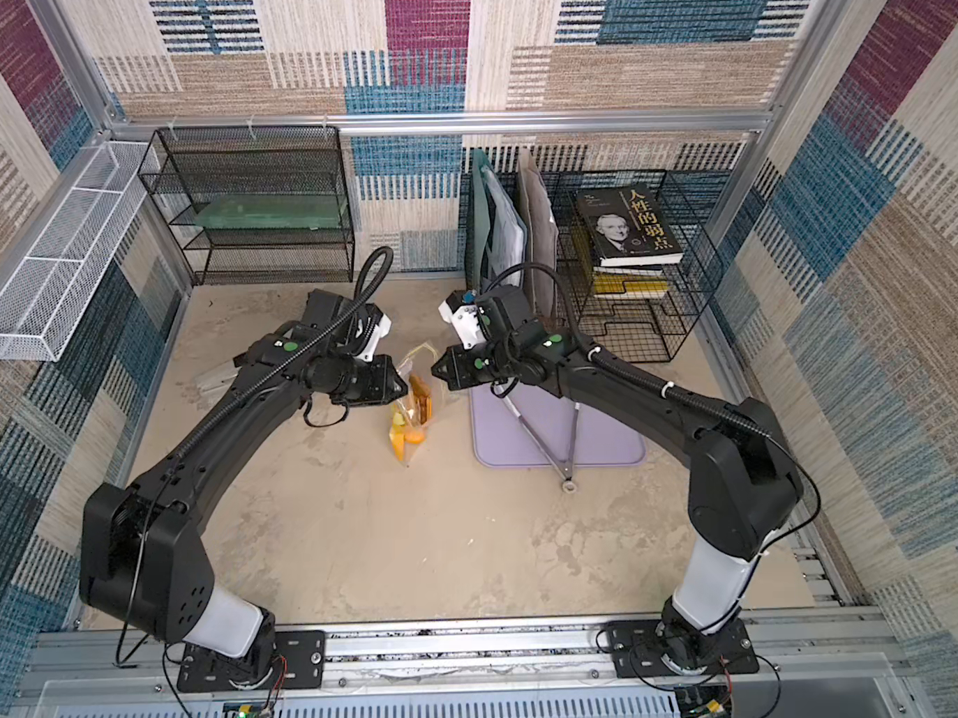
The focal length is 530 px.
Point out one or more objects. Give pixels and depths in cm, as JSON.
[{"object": "brown envelope folder", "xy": [539, 245], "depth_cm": 102.4}, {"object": "black wire shelf rack", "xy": [245, 205], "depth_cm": 98.8}, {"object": "black wire file organizer", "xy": [650, 248], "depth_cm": 95.4}, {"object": "black portrait book", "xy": [626, 227], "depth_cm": 99.6}, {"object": "yellow book", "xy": [622, 282], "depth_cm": 92.3}]
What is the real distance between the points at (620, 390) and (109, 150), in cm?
91.7
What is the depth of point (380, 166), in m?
1.058
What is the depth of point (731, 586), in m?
0.568
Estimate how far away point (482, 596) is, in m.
0.805
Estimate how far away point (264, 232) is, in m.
1.174
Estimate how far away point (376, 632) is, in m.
0.787
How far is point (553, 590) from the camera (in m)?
0.812
